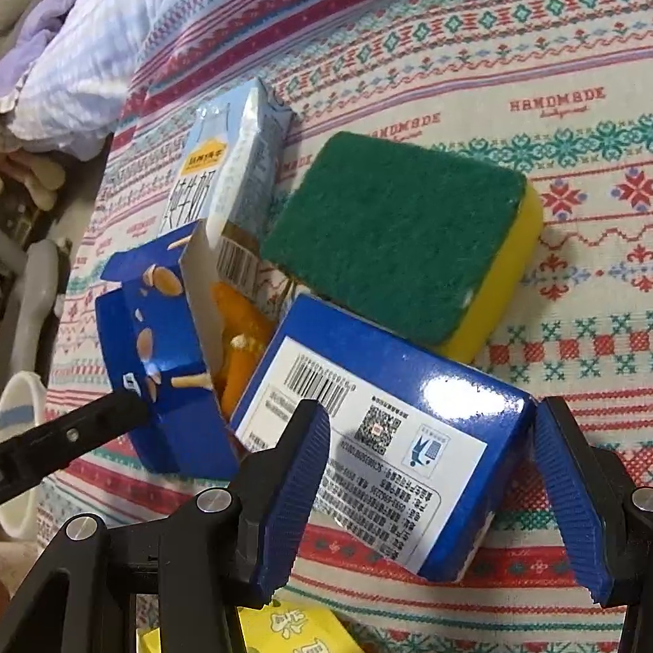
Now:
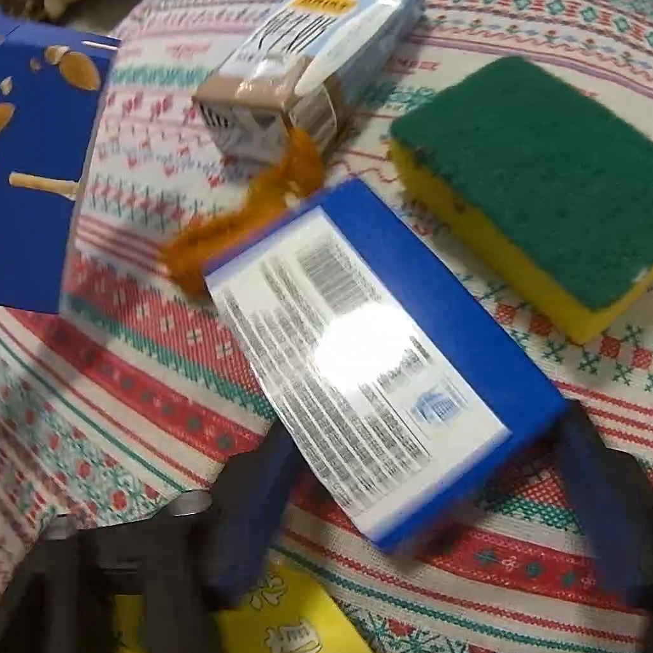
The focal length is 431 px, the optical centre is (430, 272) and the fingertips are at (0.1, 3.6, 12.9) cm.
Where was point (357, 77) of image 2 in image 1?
[250, 210]
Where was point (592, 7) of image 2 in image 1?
[424, 22]
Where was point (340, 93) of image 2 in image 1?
[242, 231]
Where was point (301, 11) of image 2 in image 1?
[190, 176]
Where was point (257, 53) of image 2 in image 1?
[172, 231]
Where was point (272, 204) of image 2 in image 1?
[234, 351]
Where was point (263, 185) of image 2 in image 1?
[221, 339]
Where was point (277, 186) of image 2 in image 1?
[226, 336]
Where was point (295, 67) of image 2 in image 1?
[198, 232]
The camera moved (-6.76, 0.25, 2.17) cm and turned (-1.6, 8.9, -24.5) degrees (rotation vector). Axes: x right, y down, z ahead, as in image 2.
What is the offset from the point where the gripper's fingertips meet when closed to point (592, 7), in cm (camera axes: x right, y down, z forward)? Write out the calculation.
In image 1: (424, 22)
Lens distortion: too large to triangulate
Depth ≈ 20.6 cm
Right of the camera ≈ 9.6 cm
Down from the camera ≈ -15.6 cm
From the fingertips = (right, down, depth) - fingertips = (9.6, -15.6, 20.6) - (0.1, 3.6, 12.9) = (9.5, -19.2, 7.7) cm
Between the fingers? no
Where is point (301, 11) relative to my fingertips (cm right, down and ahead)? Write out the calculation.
In image 1: (190, 176)
Lens distortion: too large to triangulate
Depth ≈ 16.0 cm
Right of the camera ≈ -5.7 cm
Down from the camera ≈ -11.6 cm
From the fingertips = (right, down, depth) - fingertips = (-5.7, -11.6, 16.0) - (0.1, 3.6, 12.9) = (-5.8, -15.2, 3.1) cm
Between the fingers? no
